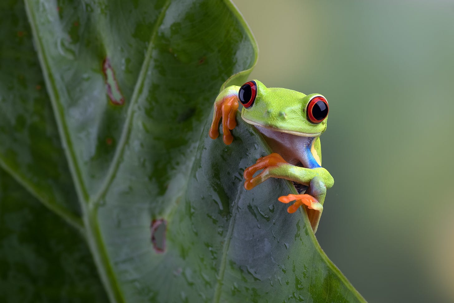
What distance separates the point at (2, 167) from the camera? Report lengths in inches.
5.2 inches

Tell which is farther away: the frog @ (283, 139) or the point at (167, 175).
the point at (167, 175)

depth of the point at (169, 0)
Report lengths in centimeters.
13.2 centimeters

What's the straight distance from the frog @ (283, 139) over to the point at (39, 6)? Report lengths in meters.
0.066 meters

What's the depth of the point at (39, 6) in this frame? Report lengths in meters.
0.135 meters

